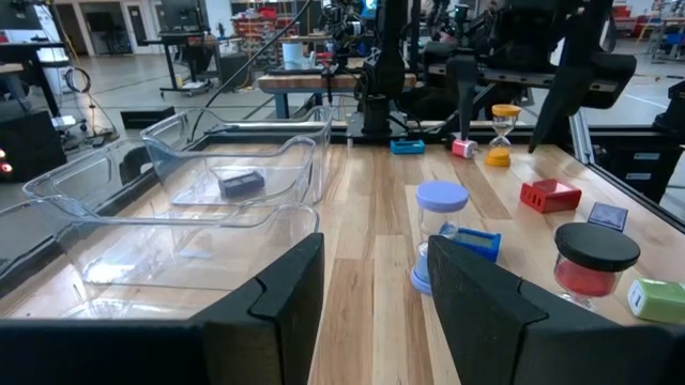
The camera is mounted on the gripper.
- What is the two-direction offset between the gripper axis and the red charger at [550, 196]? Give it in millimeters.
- right by 249mm, down by 95mm
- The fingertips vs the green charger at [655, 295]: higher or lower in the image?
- higher
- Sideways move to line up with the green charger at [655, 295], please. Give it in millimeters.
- right by 239mm
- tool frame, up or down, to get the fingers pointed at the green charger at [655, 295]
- down
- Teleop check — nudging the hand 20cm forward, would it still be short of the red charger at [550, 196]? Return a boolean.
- true
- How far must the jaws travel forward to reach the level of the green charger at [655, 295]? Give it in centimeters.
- 13.6cm
